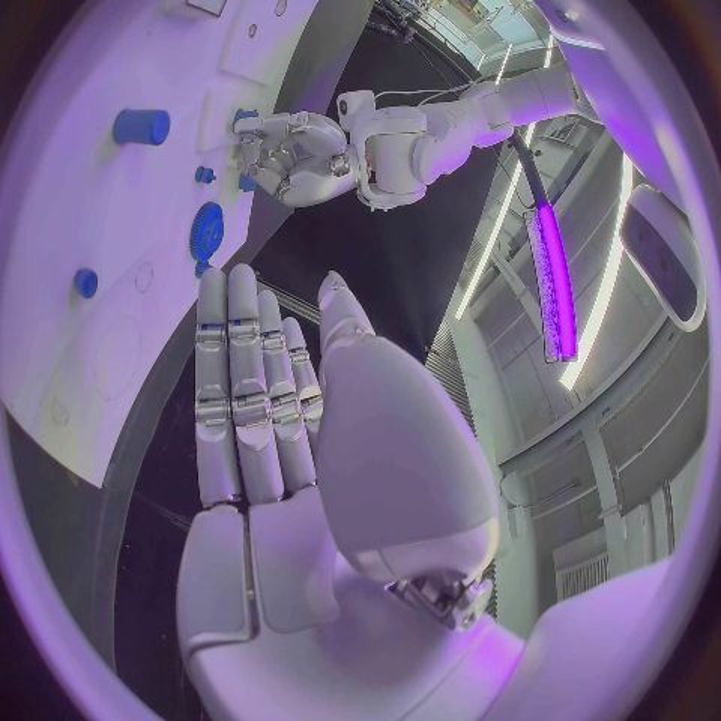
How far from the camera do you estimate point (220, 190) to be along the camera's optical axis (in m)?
0.196

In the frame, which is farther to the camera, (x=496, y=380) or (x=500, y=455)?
(x=496, y=380)

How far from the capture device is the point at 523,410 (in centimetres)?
203.6

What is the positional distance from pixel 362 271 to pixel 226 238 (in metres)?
0.926

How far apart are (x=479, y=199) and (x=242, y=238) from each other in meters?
1.490

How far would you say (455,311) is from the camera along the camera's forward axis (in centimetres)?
247.6

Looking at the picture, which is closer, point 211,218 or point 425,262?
point 211,218

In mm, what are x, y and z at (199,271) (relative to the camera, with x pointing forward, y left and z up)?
(214, 205, 95)

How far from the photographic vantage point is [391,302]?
4.138 ft

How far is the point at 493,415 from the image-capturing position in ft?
5.920

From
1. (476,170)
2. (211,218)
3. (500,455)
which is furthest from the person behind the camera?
(500,455)

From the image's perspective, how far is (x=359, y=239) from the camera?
104.0 cm

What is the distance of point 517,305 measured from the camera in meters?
2.376

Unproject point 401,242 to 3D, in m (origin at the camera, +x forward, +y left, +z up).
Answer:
(1.099, -0.287, 0.556)

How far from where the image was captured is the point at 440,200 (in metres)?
1.025

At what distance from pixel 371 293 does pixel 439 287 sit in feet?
1.639

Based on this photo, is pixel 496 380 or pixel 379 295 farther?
pixel 496 380

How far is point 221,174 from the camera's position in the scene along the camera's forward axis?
18.4cm

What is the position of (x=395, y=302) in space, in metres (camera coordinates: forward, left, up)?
(1.266, -0.274, 0.297)

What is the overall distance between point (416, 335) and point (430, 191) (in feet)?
2.595

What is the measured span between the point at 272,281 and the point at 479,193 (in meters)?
1.429

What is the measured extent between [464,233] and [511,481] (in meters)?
1.693

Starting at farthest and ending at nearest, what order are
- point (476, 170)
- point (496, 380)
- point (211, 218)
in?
point (496, 380)
point (476, 170)
point (211, 218)
